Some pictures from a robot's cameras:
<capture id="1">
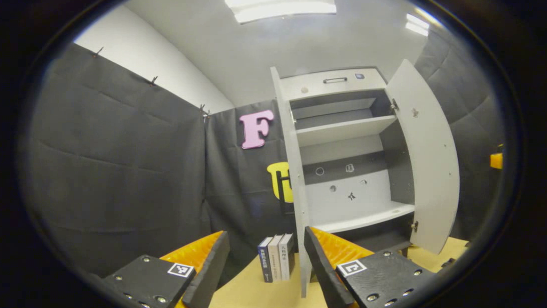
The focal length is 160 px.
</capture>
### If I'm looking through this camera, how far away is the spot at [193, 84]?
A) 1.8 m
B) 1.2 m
A

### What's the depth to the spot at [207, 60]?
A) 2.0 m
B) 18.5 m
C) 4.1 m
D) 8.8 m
A

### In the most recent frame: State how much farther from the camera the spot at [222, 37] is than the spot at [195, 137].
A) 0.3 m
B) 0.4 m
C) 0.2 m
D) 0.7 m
B

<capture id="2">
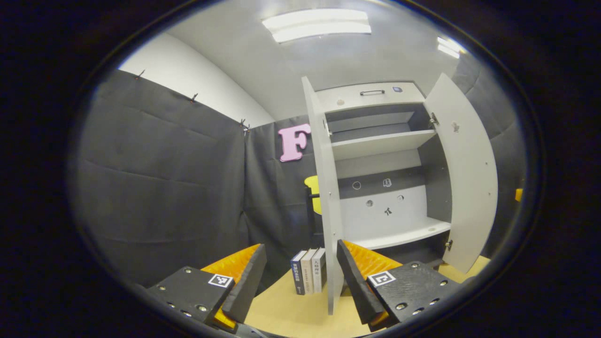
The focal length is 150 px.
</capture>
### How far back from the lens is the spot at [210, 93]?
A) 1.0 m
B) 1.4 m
B

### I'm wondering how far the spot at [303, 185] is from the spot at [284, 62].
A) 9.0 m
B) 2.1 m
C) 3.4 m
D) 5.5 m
B

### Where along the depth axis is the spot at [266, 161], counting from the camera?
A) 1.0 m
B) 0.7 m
A

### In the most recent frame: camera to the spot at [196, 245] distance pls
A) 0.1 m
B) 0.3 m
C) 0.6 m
C

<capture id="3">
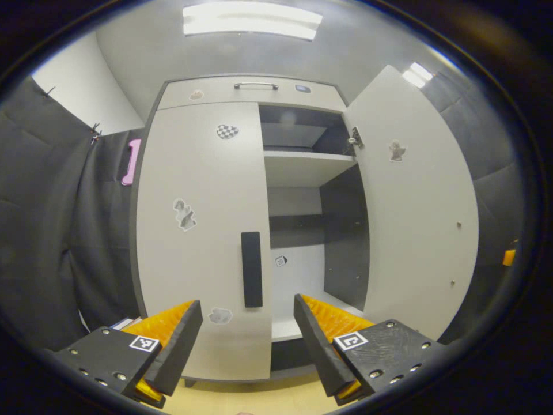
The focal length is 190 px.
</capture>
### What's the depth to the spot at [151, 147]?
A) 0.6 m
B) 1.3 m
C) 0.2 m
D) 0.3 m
D

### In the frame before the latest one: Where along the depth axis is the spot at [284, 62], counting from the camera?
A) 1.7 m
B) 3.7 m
A

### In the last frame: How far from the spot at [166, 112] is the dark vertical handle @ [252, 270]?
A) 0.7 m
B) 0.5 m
B

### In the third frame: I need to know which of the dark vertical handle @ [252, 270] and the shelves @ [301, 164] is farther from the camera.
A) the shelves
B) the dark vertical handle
A

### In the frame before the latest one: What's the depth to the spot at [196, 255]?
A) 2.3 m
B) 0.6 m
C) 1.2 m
B

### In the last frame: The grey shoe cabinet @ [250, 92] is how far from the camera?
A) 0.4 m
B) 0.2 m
A

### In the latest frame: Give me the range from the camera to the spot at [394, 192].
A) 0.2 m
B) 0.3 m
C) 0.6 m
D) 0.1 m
B

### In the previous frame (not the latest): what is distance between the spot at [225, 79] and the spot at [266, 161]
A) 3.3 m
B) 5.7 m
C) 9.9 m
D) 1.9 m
D

